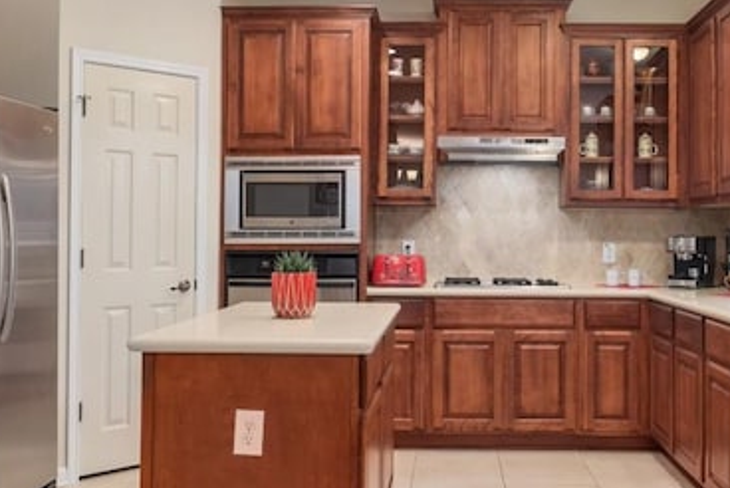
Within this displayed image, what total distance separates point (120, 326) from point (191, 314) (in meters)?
0.39

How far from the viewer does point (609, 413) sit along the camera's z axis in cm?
412

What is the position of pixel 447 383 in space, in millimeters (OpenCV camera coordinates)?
(468, 790, 4212)

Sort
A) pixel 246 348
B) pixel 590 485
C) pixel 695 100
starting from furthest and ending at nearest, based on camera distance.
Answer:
pixel 695 100
pixel 590 485
pixel 246 348

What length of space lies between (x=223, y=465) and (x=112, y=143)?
2.38 m

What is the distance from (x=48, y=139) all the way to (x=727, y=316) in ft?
9.86

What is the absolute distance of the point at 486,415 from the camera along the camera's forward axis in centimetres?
419

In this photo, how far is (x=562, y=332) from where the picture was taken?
415cm

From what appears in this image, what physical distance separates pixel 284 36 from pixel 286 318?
229cm

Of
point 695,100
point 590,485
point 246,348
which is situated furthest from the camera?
point 695,100

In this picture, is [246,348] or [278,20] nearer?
[246,348]

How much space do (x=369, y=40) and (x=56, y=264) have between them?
206 cm

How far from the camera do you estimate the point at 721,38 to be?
384cm

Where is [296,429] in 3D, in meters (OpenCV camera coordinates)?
(-0.18, 0.50, 2.06)

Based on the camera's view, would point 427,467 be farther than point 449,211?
No

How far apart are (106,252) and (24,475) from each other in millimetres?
1134

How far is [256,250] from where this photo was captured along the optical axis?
4.33 metres

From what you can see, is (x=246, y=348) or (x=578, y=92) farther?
(x=578, y=92)

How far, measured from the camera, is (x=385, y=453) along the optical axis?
2.84m

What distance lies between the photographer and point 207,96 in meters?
4.29

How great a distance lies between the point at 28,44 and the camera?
3.92 m

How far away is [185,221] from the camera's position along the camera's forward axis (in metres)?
4.21

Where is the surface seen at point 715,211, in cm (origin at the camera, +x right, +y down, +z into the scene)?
(225, -21, 469)
